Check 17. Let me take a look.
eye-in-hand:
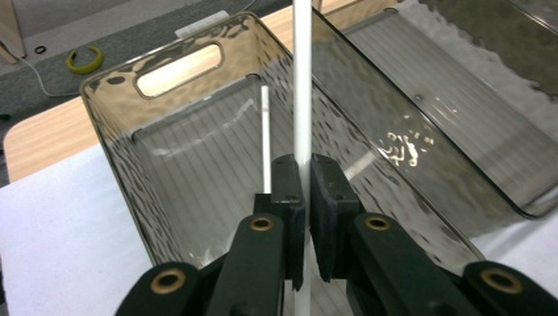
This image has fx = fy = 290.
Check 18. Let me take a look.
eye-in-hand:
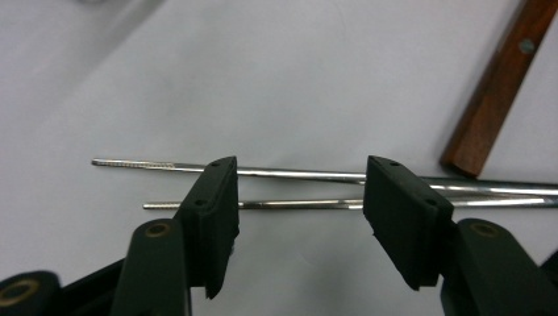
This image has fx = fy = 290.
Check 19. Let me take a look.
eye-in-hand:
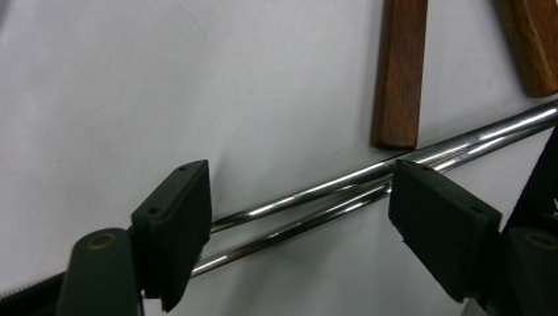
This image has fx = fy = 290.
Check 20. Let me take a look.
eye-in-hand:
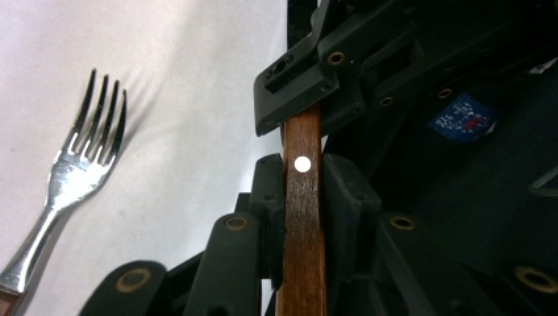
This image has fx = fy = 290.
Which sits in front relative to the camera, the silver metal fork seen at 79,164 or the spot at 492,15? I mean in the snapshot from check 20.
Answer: spot at 492,15
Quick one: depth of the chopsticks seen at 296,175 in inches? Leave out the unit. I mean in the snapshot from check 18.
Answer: 5.2
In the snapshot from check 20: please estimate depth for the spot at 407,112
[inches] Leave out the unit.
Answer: 8.8
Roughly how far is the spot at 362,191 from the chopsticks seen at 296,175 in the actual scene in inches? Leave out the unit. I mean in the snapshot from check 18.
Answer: 1.2
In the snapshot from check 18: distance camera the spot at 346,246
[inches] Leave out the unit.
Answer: 5.2
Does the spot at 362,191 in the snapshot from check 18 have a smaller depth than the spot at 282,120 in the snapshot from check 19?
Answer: no
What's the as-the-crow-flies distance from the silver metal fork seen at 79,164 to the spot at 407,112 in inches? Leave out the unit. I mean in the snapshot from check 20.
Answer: 8.6
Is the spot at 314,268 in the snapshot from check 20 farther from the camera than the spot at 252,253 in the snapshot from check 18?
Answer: no
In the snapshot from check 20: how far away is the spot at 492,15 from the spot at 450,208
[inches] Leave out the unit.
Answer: 5.9
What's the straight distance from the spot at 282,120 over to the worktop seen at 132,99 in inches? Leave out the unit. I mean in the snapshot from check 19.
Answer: 2.3
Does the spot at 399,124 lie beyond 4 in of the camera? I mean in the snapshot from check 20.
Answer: yes
